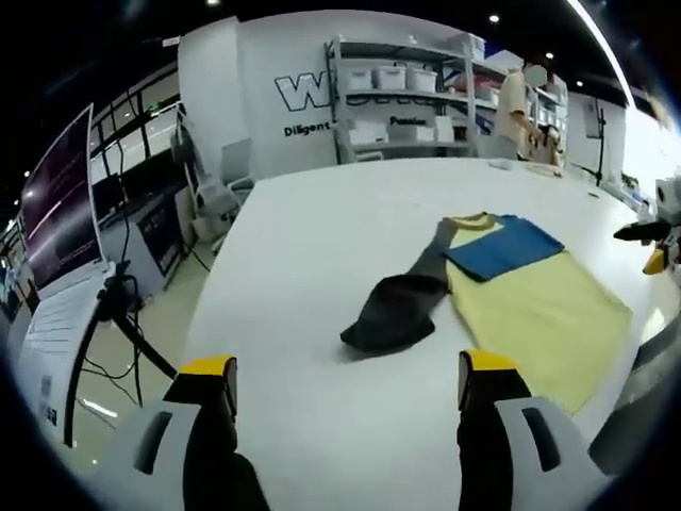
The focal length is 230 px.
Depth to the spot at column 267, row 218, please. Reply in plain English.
The spot at column 267, row 218 sits 0.557 m from the camera.
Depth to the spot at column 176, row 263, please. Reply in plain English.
The spot at column 176, row 263 sits 1.733 m from the camera.
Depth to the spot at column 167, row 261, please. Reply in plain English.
The spot at column 167, row 261 sits 1.570 m from the camera.
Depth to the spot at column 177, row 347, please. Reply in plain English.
The spot at column 177, row 347 sits 1.074 m from the camera.
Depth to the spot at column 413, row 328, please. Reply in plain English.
The spot at column 413, row 328 sits 0.231 m from the camera.
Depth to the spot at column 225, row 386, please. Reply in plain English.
The spot at column 225, row 386 sits 0.070 m from the camera.
